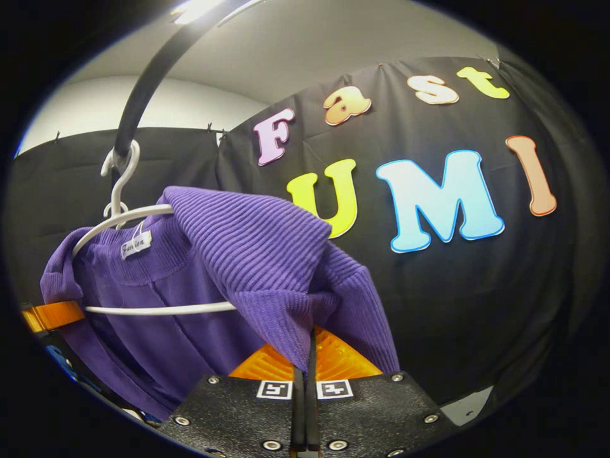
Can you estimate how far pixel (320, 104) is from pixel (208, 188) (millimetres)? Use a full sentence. Between pixel (208, 188) and pixel (320, 104), the distance is 872 millimetres.
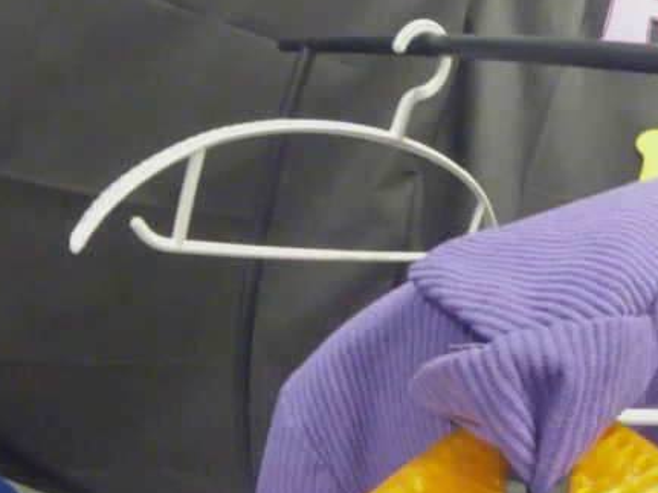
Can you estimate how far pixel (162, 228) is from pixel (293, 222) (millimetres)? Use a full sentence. Between pixel (293, 222) and pixel (162, 228), the distance is 287 millimetres.
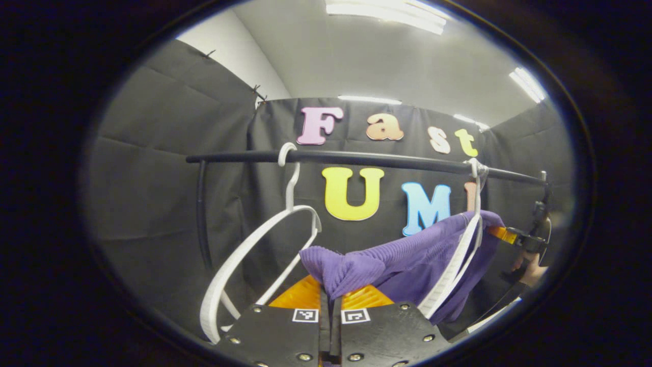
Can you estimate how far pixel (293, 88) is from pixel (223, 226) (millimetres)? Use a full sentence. Between pixel (223, 226) and pixel (293, 88), the distance is 2344 millimetres.
